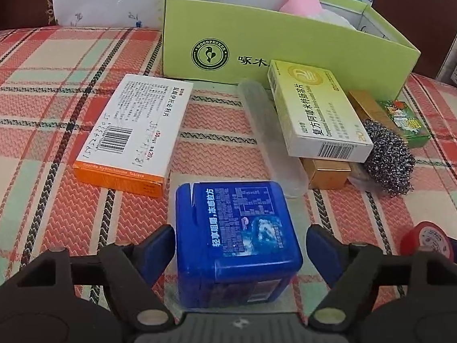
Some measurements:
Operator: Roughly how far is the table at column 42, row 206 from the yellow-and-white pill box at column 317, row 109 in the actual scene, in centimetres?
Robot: Estimated: 22.2 centimetres.
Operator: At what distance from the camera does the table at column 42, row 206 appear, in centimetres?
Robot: Its depth is about 17.5 centimetres.
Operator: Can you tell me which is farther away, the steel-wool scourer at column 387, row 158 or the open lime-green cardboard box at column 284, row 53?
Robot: The open lime-green cardboard box, I'd say.
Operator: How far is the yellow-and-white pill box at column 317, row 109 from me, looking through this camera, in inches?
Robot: Its depth is about 9.3 inches.
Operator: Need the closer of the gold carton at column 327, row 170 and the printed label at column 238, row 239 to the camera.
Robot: The printed label is closer to the camera.
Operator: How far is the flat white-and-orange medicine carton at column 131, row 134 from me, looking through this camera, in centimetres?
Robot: 21.2 centimetres.
